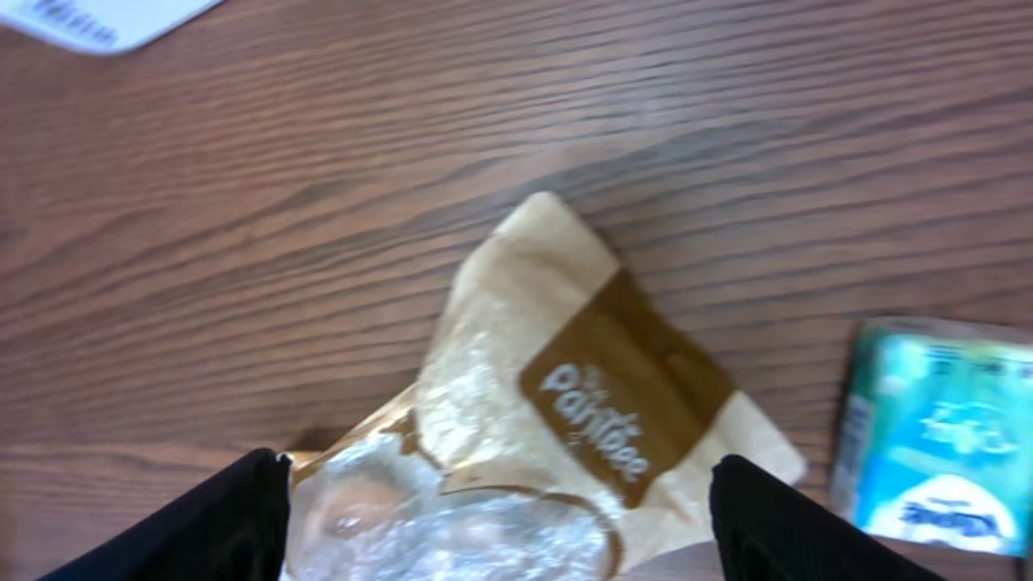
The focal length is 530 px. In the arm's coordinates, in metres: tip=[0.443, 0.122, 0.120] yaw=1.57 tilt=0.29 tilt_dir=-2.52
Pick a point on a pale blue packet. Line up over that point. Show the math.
Pale blue packet: at (933, 460)
Going straight down, the gripper lands at: (560, 333)
Error right in the image ≈ 0.121 m
Error up in the image ≈ -0.033 m
Image right, in the arm's axes = (cos(yaw), sin(yaw)) = (cos(1.57), sin(1.57)) = (0.001, 1.000)
Image up, in the arm's axes = (-sin(yaw), cos(yaw)) = (-1.000, 0.001)
Move = error right × image right + error up × image up = 0.121 × (0.001, 1.000) + (-0.033) × (-1.000, 0.001) = (0.033, 0.121) m
Goal = tip + move = (0.443, 0.122) + (0.033, 0.121) = (0.476, 0.243) m
Distance to move = √(0.033² + 0.121²) = 0.125 m
Lined up already (within 0.02 m)? 0.125 ≥ 0.02, so no
